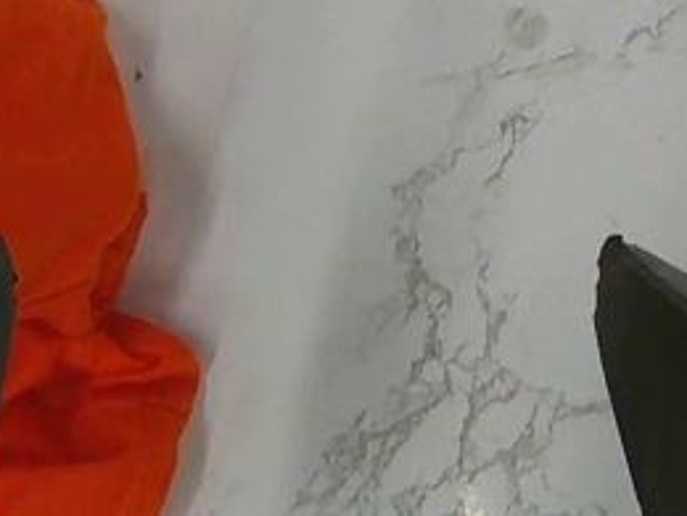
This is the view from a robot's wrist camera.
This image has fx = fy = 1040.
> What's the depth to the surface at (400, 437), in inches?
11.5 inches
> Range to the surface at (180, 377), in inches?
11.0 inches
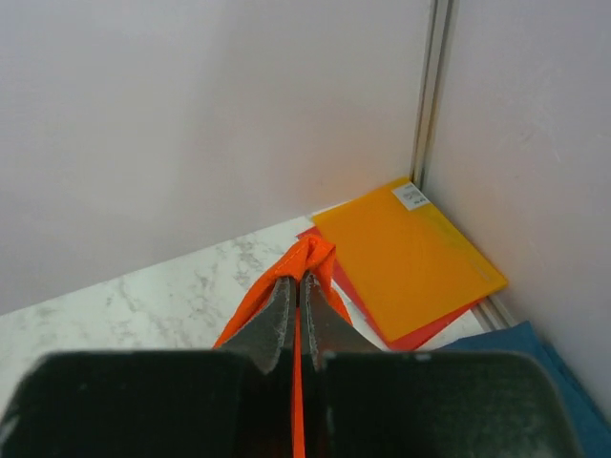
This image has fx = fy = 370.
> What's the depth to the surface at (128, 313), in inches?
28.8 inches
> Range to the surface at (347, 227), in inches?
30.3 inches
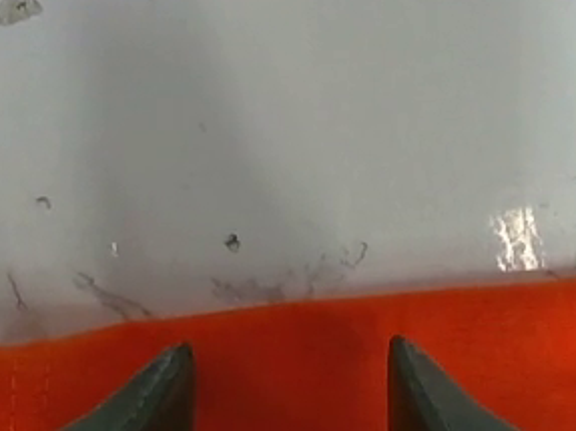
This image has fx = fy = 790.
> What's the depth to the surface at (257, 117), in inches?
6.3 inches
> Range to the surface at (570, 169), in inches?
6.5 inches
